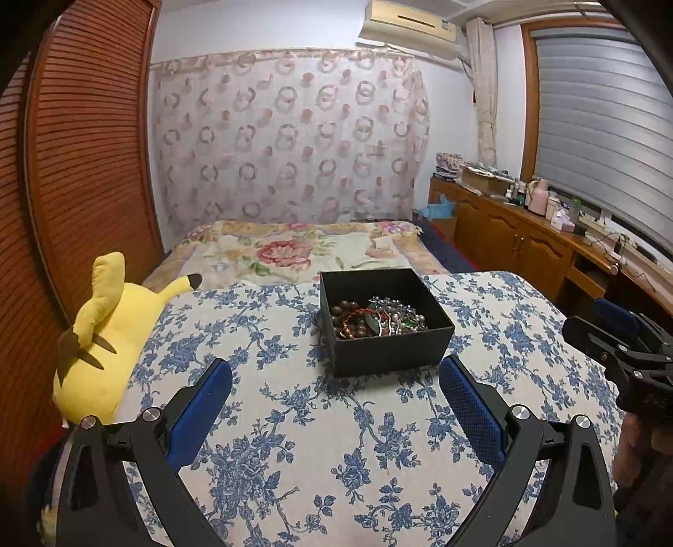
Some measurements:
Given the blue-floral tabletop seen at column 337, row 442 and point column 442, row 341, return the one farther from the camera.
=> Of the two, the blue-floral tabletop seen at column 337, row 442 and point column 442, row 341, the farther is point column 442, row 341.
Does point column 308, row 175 sit beyond the 400 centimetres mark from the camera? Yes or no?
=> no
What's the camera depth reading for point column 444, row 145?
=> Looking through the camera, point column 444, row 145 is about 198.6 centimetres away.
What distance is point column 289, row 267 from the camera at?
=> The camera is separated from point column 289, row 267 by 104.4 centimetres.
